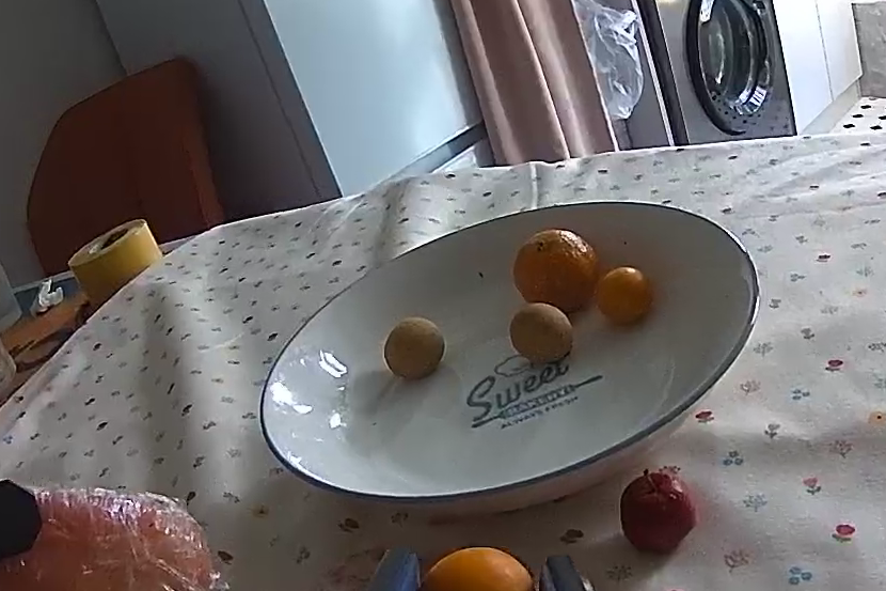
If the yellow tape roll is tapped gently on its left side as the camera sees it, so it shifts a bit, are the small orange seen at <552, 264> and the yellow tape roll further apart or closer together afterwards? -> closer together
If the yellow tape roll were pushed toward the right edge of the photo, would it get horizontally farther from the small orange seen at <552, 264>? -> no
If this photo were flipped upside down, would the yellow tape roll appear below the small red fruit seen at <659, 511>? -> yes
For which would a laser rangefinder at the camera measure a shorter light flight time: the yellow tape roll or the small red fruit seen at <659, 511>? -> the small red fruit
